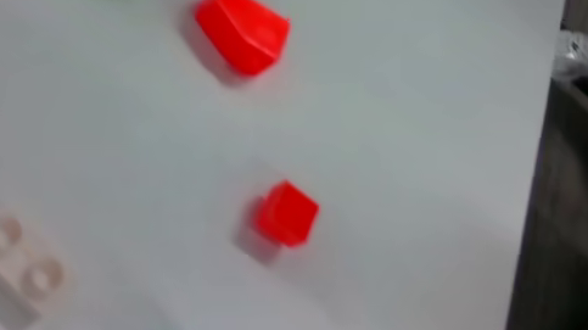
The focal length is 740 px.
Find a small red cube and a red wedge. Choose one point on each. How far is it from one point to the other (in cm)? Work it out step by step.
Small red cube: at (286, 213), depth ≈ 24.1 cm
Red wedge: at (241, 27), depth ≈ 26.1 cm
Difference across the image ≈ 6.4 cm
Depth difference = 26.1 − 24.1 = 2.0 cm
Straight-line distance = √(difference across the image² + depth difference²) = √(6.4² + 2.0²) = 6.7 cm
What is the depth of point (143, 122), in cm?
24.4
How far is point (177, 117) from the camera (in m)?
0.251
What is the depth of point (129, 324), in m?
0.215
